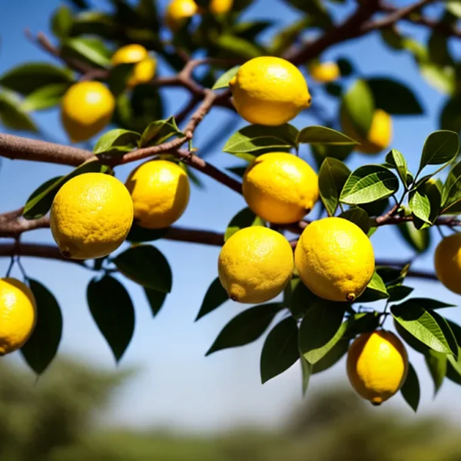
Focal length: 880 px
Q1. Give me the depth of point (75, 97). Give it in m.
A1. Around 0.999 m.

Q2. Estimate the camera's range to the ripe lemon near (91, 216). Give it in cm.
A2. It's roughly 63.7 cm from the lens.

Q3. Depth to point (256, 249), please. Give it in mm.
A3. That's 659 mm.

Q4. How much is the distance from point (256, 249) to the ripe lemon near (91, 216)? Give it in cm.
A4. Around 12.3 cm, point to point.

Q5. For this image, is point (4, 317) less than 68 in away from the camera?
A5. Yes

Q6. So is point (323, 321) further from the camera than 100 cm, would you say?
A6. No

